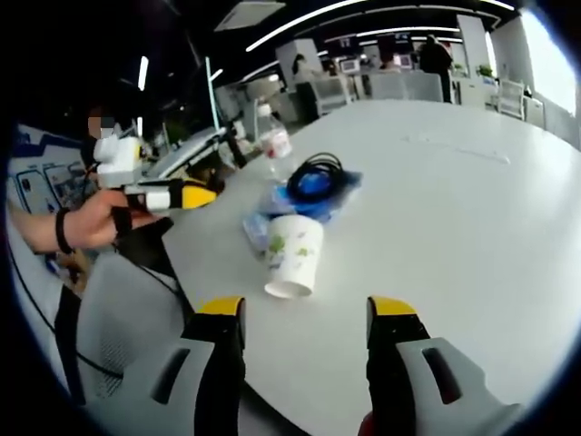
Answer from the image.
The camera is separated from pixel column 445, row 235 by 20.1 centimetres.
Between the paper cup at column 294, row 254 and the bottle at column 275, row 138, the one lying at greater depth is the bottle.
Of the pair pixel column 434, row 251 and pixel column 435, row 140, the one farther out is pixel column 435, row 140.
Pixel column 298, row 375 appears at a camera distance of 13.8 centimetres.
The depth at pixel column 407, row 83 is 76.7 centimetres.
The photo places pixel column 387, row 60 at a depth of 176.5 centimetres.
